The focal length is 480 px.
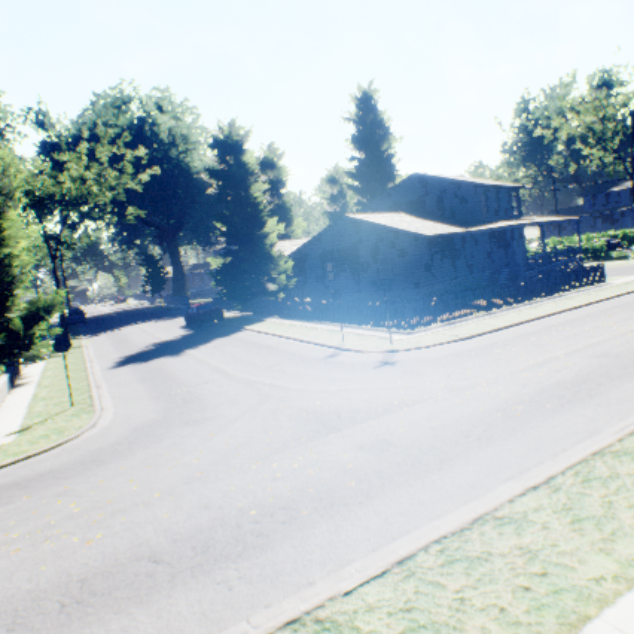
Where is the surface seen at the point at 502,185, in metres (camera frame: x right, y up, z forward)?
(15.50, 11.04, 37.67)

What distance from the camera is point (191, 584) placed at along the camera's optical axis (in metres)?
6.47

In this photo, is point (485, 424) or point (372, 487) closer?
point (372, 487)

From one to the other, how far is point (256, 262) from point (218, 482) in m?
30.1

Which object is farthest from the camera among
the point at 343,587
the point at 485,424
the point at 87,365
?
the point at 87,365

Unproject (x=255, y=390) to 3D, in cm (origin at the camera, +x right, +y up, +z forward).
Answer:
(-186, -223, 1538)

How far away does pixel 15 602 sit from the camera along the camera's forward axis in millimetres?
6817

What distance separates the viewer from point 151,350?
28.1 meters

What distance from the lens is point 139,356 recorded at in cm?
2651

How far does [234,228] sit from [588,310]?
26.4 metres

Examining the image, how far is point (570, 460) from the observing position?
7.48 m

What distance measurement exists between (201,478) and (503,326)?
13.8 meters

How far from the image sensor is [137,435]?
42.1 ft

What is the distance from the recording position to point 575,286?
2631 cm

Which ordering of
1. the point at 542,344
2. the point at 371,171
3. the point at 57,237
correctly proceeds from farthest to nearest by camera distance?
the point at 371,171
the point at 57,237
the point at 542,344

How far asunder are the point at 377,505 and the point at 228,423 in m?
5.97

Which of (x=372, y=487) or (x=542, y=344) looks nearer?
(x=372, y=487)

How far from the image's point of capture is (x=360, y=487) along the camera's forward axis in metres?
8.11

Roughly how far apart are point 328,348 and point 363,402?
26.8 ft

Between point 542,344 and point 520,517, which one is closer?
point 520,517

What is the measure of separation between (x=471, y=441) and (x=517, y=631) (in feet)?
15.2

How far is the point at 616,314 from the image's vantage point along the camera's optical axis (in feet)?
59.7

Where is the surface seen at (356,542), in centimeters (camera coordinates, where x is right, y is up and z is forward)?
(56, -299, 666)
